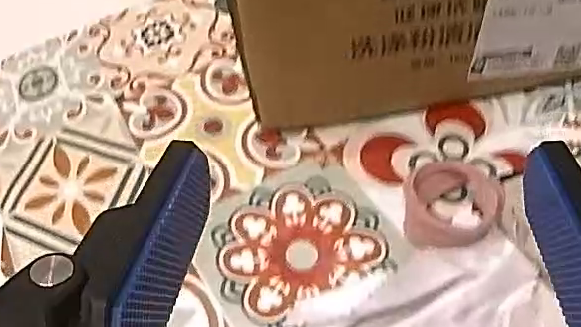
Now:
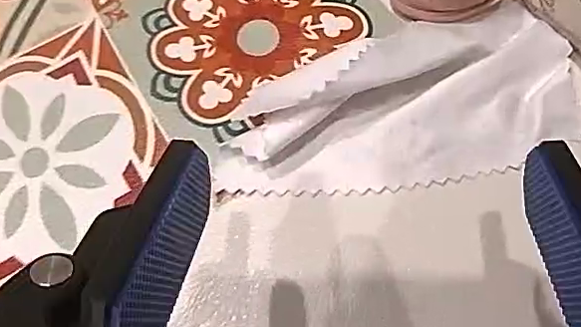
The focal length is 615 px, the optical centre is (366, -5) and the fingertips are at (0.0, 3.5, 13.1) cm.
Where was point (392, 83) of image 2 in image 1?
[403, 301]
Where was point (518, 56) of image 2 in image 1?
[498, 278]
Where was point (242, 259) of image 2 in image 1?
out of view
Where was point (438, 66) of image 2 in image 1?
[439, 287]
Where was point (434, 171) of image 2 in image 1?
out of view
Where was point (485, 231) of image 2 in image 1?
out of view
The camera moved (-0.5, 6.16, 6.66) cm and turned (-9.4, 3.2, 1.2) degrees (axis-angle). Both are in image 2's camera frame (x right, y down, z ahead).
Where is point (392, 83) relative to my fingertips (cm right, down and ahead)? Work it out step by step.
Match in image 1: (403, 301)
Lens distortion: too large to triangulate
Depth ≈ 17.9 cm
Right of the camera = (x - centre x) * depth / focal length = (392 - 366) * 17.9 / 615 = 0.8 cm
Down from the camera = (y - centre y) * depth / focal length = (83 - (-5)) * 17.9 / 615 = 2.6 cm
Offset = (right, down, depth) - fingertips = (0.8, 2.6, 17.9) - (0.0, 3.5, 13.1) = (0.8, -0.9, 4.8) cm
Would the fingertips close on that exact spot? no
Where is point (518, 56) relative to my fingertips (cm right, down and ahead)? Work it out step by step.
Match in image 1: (498, 278)
Lens distortion: too large to triangulate
Depth ≈ 19.9 cm
Right of the camera = (x - centre x) * depth / focal length = (518 - 366) * 19.9 / 615 = 4.9 cm
Down from the camera = (y - centre y) * depth / focal length = (56 - (-5)) * 19.9 / 615 = 2.0 cm
Offset = (right, down, depth) - fingertips = (4.9, 2.0, 19.9) - (0.0, 3.5, 13.1) = (4.9, -1.5, 6.8) cm
Would the fingertips close on that exact spot? no
